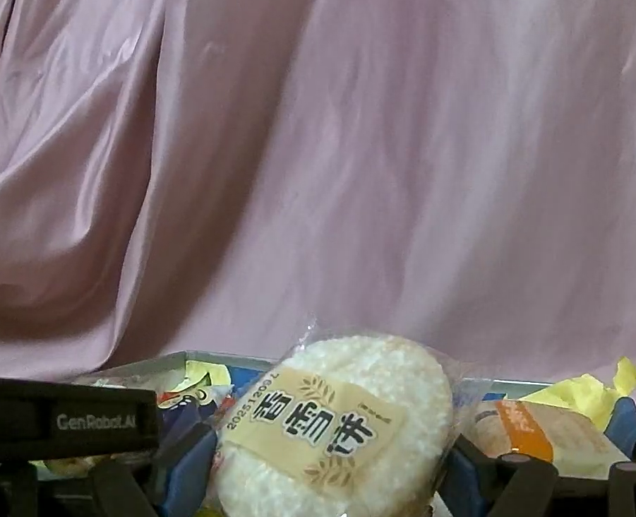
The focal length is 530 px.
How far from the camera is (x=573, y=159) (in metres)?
0.377

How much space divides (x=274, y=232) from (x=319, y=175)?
68 millimetres

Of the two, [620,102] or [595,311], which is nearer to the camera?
[620,102]

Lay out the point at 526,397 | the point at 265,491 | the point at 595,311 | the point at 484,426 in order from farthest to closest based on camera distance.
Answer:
the point at 595,311 → the point at 526,397 → the point at 484,426 → the point at 265,491

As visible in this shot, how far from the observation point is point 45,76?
47.0 cm

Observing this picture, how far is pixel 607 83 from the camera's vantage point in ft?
1.176

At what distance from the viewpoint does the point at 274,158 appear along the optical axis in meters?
0.508

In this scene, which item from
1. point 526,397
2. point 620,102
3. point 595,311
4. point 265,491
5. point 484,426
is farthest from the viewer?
point 595,311

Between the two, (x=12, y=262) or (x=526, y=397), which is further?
(x=12, y=262)

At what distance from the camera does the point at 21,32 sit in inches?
17.83

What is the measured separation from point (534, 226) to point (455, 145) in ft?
0.296

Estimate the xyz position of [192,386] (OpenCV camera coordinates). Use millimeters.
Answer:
(-107, 107, 425)

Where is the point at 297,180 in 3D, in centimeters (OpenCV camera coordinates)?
(-1.9, -7.4, 49.3)

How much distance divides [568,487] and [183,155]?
1.287 feet

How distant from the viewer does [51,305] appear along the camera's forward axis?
42.3cm

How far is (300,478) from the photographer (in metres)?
0.114

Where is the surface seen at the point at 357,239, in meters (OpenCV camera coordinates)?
(0.034, -0.016, 0.457)

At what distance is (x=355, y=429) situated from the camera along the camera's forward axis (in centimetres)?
12.0

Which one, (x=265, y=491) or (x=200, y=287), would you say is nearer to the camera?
(x=265, y=491)

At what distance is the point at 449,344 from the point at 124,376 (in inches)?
10.54

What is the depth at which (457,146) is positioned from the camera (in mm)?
401

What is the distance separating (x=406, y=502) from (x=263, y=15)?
0.452m

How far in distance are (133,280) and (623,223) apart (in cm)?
41.8
